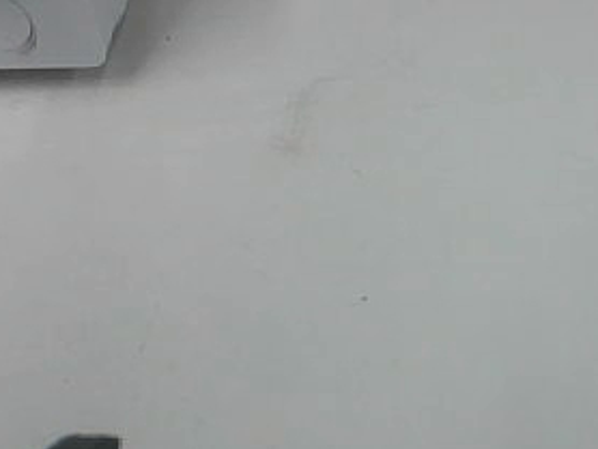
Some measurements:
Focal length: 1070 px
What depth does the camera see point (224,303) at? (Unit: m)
0.448 meters
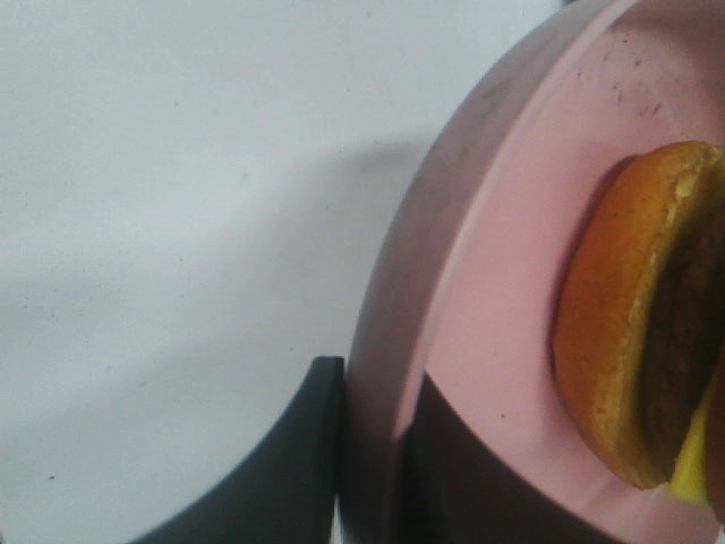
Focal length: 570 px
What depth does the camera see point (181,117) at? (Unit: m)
0.221 meters
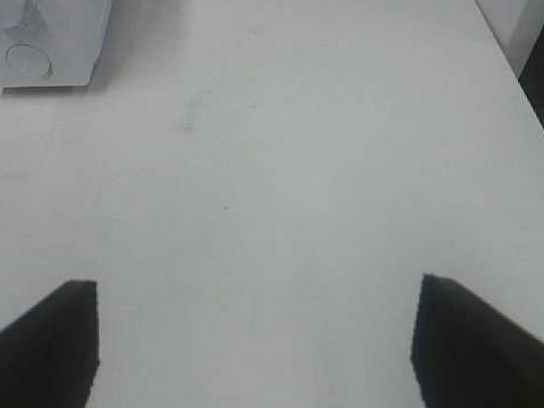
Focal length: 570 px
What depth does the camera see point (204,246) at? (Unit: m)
0.422 meters
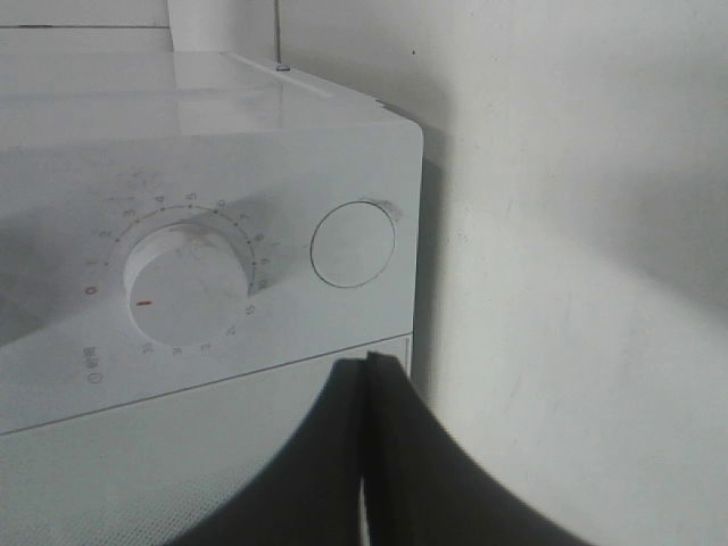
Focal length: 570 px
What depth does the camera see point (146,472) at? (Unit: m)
0.217 meters
